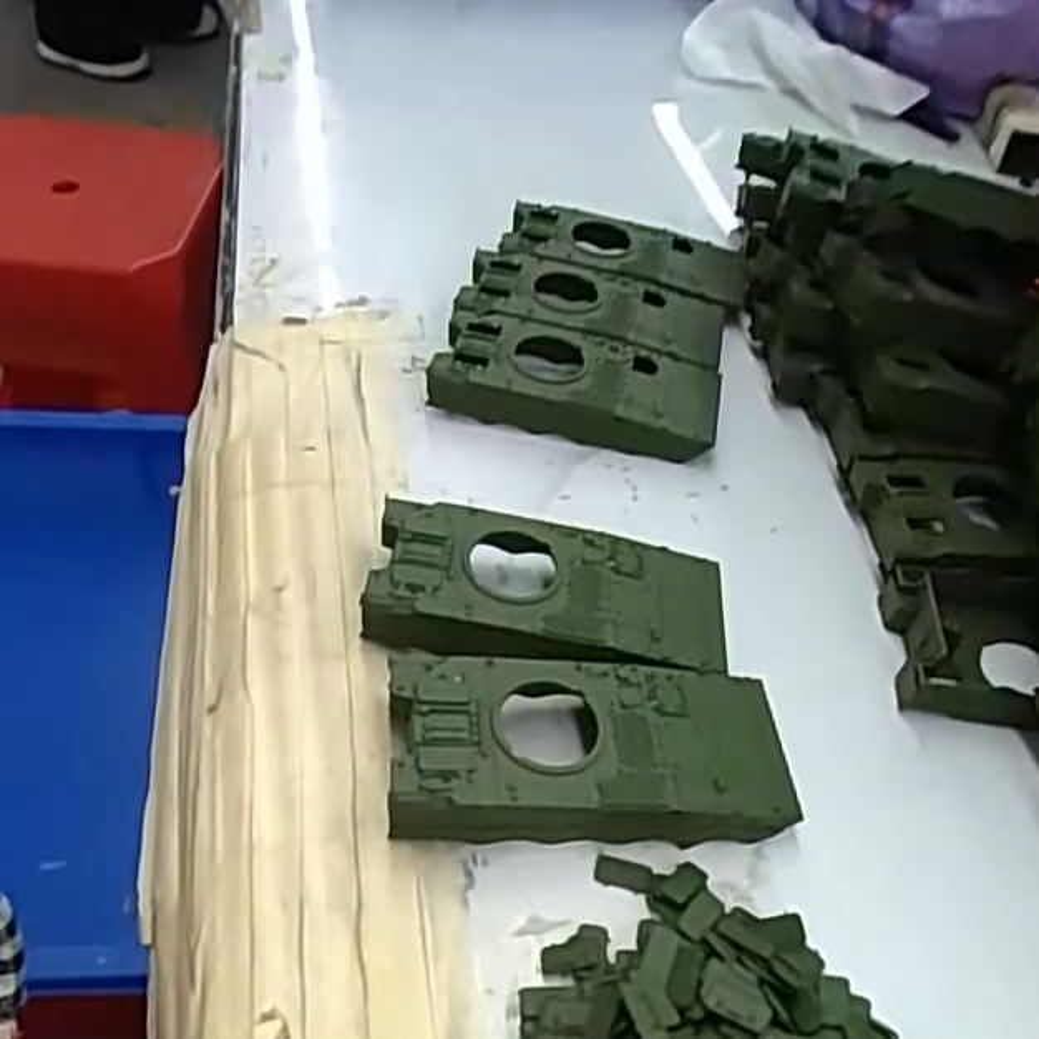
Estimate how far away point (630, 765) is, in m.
0.27
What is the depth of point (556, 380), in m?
0.39
